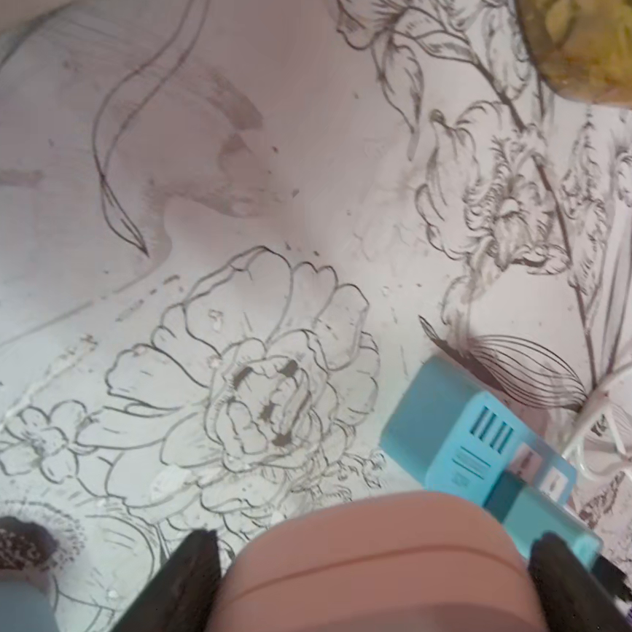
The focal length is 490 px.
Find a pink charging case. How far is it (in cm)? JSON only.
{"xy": [376, 621], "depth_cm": 6.9}
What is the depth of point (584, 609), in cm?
7.3
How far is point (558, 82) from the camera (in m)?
0.218
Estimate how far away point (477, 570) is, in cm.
7.3
